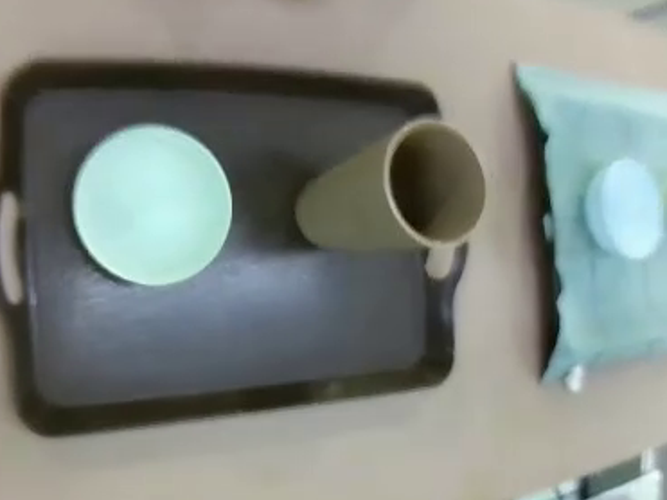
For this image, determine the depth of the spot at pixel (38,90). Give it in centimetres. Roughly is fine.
About 47 cm.
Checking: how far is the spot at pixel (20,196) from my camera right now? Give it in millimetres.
About 464 mm.
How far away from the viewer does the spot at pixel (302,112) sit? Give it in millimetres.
About 600 mm.
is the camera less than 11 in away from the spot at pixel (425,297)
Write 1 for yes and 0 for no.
0
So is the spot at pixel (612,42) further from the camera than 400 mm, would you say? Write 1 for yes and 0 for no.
1
